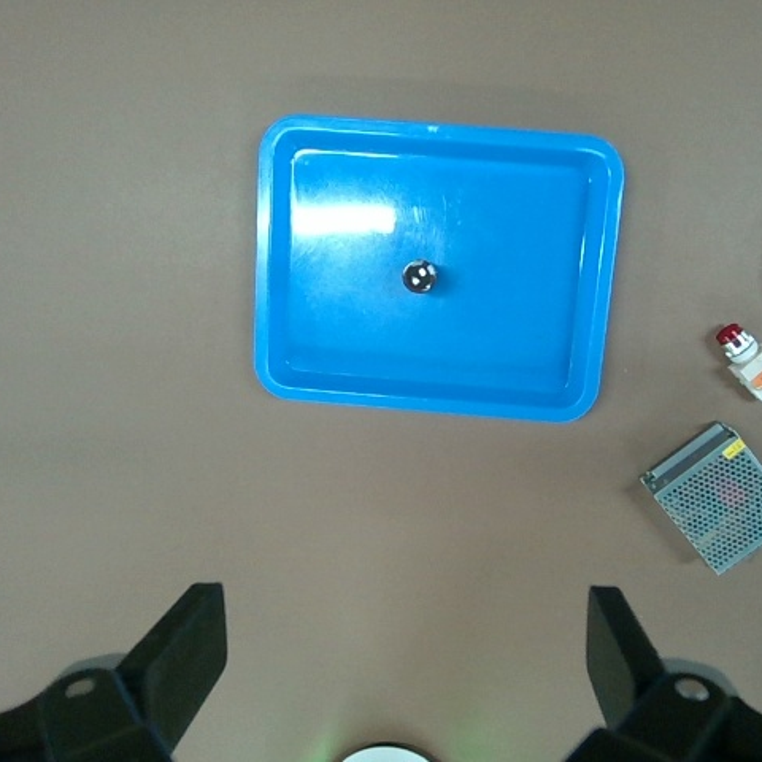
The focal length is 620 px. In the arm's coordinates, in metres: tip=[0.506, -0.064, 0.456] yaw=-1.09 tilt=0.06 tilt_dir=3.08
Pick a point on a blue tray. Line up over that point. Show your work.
Blue tray: pixel (440, 397)
Where the gripper would land: (449, 384)
Gap right in the image ≈ -0.010 m
Gap up in the image ≈ -0.010 m
Image right, in the arm's axes = (cos(yaw), sin(yaw)) = (cos(-1.09), sin(-1.09)) = (0.462, -0.887)
Image up, in the arm's axes = (-sin(yaw), cos(yaw)) = (0.887, 0.462)
Move = gap right * image right + gap up * image up = -0.010 * (0.462, -0.887) + (-0.010) * (0.887, 0.462) = (-0.013, 0.004) m
Target = tip + move = (0.506, -0.064) + (-0.013, 0.004) = (0.493, -0.060) m
Distance to move = sqrt((-0.013)^2 + 0.004^2) = 0.014 m
Lined up already (within 0.02 m)? 0.014 < 0.02, so yes
